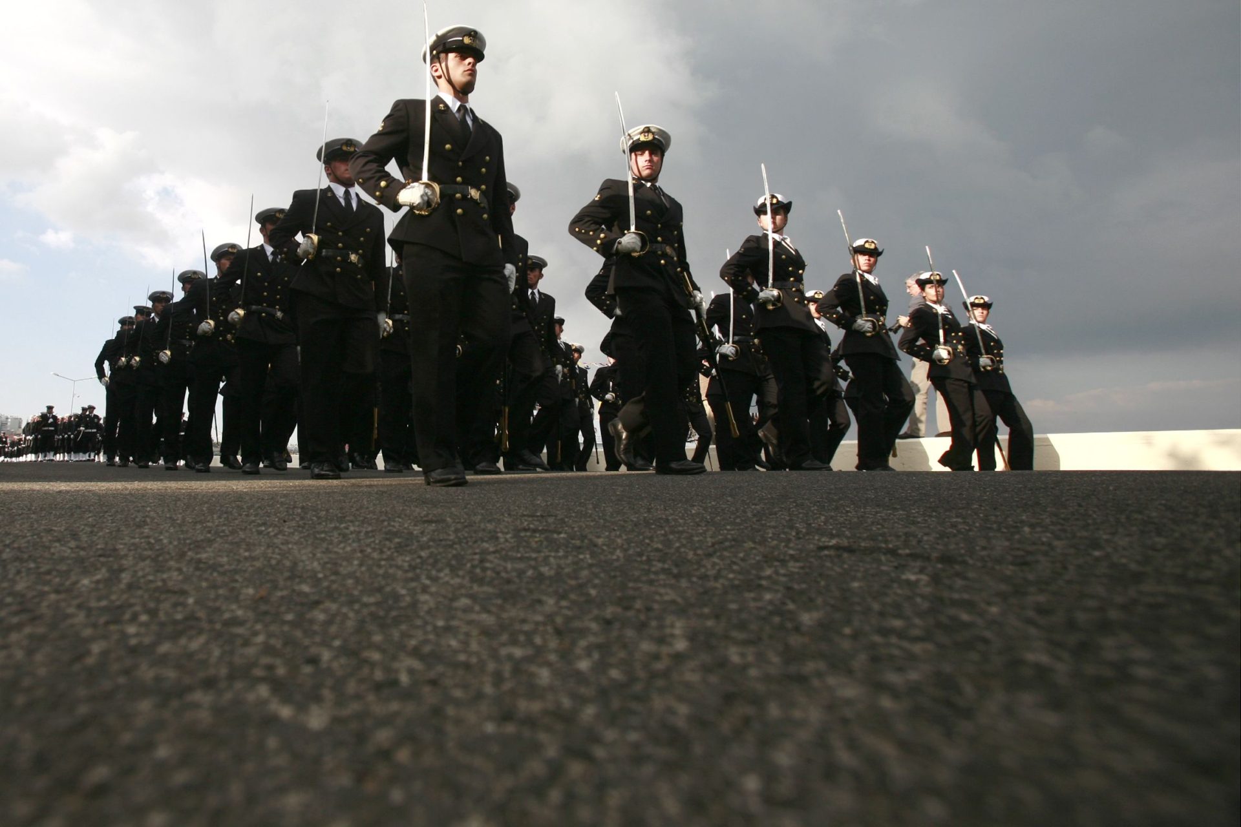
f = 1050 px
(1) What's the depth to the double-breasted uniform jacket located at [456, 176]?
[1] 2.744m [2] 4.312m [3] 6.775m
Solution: 2
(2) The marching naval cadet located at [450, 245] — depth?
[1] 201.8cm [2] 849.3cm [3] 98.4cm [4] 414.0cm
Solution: 4
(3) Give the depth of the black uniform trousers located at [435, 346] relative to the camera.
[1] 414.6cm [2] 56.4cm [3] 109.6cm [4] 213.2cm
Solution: 1
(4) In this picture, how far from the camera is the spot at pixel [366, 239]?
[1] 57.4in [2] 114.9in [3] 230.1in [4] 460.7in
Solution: 3
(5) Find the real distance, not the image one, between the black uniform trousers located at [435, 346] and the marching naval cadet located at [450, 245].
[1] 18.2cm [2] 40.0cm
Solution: 2
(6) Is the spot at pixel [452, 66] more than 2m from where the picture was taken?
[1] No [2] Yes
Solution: 2
